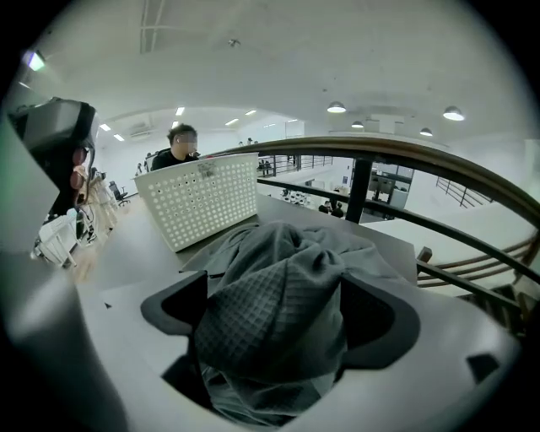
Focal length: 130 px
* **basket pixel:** (202, 202)
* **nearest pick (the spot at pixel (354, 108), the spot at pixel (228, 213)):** spot at pixel (228, 213)
